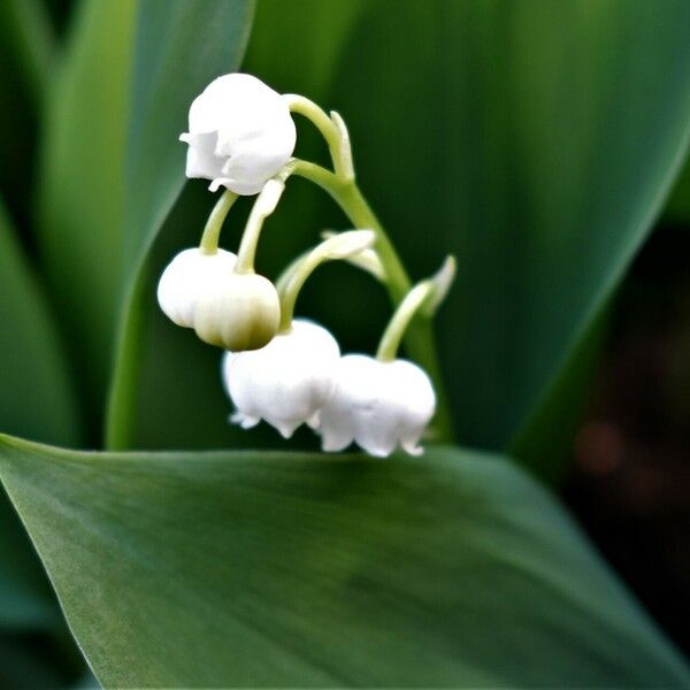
In camera coordinates, the arching flower stem seen at (392, 276) has a depth of 0.12m.
The estimated distance from the white flower cluster seen at (261, 312) to the white bell-shaped flower seen at (238, 133) is 0.01m.
